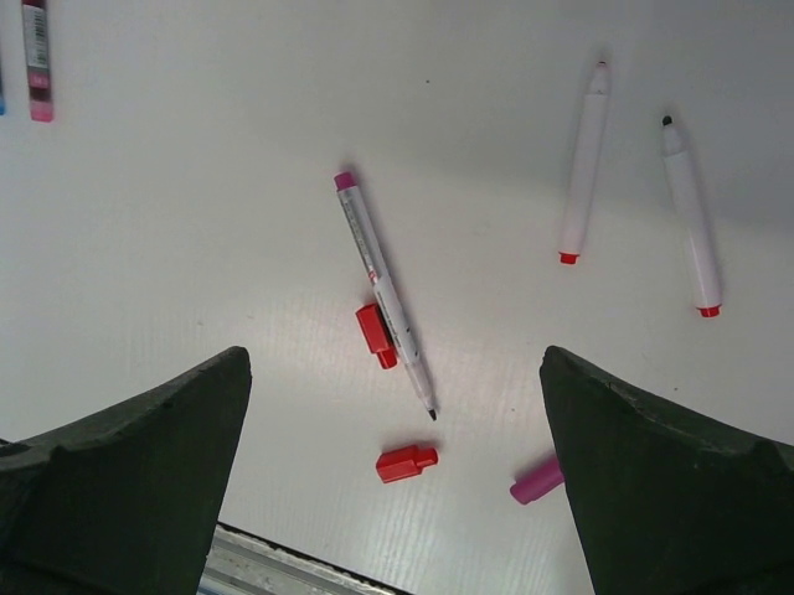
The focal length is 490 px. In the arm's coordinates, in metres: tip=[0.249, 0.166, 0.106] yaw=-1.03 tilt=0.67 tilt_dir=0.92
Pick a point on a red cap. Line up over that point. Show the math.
Red cap: at (403, 464)
Where the gripper would land: (450, 278)
Offset right in the image ≈ -0.021 m
Offset up in the image ≈ -0.104 m
Image right, in the arm's axes = (cos(yaw), sin(yaw)) = (cos(-1.03), sin(-1.03)) = (0.515, -0.857)
Image up, in the arm's axes = (-sin(yaw), cos(yaw)) = (0.857, 0.515)
Move = offset right × image right + offset up × image up = -0.021 × (0.515, -0.857) + (-0.104) × (0.857, 0.515) = (-0.100, -0.036) m
New position = tip + move = (0.249, 0.166) + (-0.100, -0.036) = (0.149, 0.130) m
Length of the move = √((-0.100)² + (-0.036)²) = 0.106 m
Lined up before the move (within 0.02 m)? 0.106 ≥ 0.02, so no
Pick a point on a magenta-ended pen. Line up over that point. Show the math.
Magenta-ended pen: at (31, 21)
Where the gripper would land: (450, 278)
Offset right in the image ≈ -0.233 m
Offset up in the image ≈ 0.129 m
Image right, in the arm's axes = (cos(yaw), sin(yaw)) = (cos(-1.03), sin(-1.03)) = (0.515, -0.857)
Image up, in the arm's axes = (-sin(yaw), cos(yaw)) = (0.857, 0.515)
Move = offset right × image right + offset up × image up = -0.233 × (0.515, -0.857) + 0.129 × (0.857, 0.515) = (-0.009, 0.266) m
New position = tip + move = (0.249, 0.166) + (-0.009, 0.266) = (0.240, 0.432) m
Length of the move = √((-0.009)² + 0.266²) = 0.266 m
Lined up before the move (within 0.02 m)? 0.266 ≥ 0.02, so no
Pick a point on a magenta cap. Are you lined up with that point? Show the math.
Magenta cap: at (544, 477)
Where the gripper would land: (450, 278)
Offset right in the image ≈ 0.052 m
Offset up in the image ≈ -0.101 m
Image right, in the arm's axes = (cos(yaw), sin(yaw)) = (cos(-1.03), sin(-1.03)) = (0.515, -0.857)
Image up, in the arm's axes = (-sin(yaw), cos(yaw)) = (0.857, 0.515)
Move = offset right × image right + offset up × image up = 0.052 × (0.515, -0.857) + (-0.101) × (0.857, 0.515) = (-0.060, -0.097) m
New position = tip + move = (0.249, 0.166) + (-0.060, -0.097) = (0.189, 0.069) m
Length of the move = √((-0.060)² + (-0.097)²) = 0.114 m
Lined up (within 0.02 m)? 0.114 ≥ 0.02, so no
